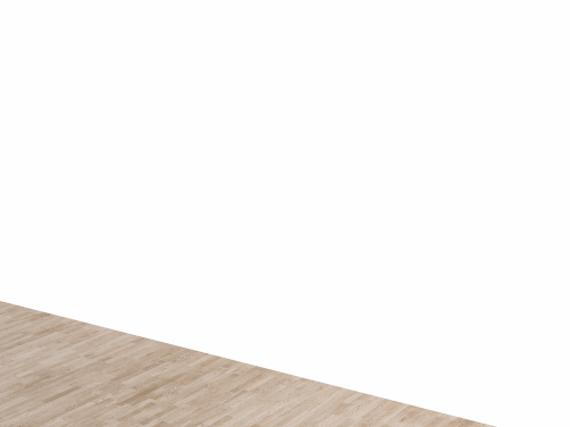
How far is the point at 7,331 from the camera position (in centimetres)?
461

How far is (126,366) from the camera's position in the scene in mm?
4200

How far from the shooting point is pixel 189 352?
172 inches

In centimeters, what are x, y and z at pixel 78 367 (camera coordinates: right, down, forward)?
(-87, 65, 417)

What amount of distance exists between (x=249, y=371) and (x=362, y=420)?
24.7 inches

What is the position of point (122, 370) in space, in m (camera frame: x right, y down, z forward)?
(-0.68, 0.66, 4.15)

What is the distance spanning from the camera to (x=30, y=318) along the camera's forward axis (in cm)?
479

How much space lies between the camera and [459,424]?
3.72 m

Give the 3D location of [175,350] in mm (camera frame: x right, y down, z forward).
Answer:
(-482, 602, 4402)

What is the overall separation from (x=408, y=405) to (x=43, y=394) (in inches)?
55.4

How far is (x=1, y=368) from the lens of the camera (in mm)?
4142

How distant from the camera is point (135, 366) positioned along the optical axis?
420cm

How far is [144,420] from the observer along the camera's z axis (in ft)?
12.0

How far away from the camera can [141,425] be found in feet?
11.9
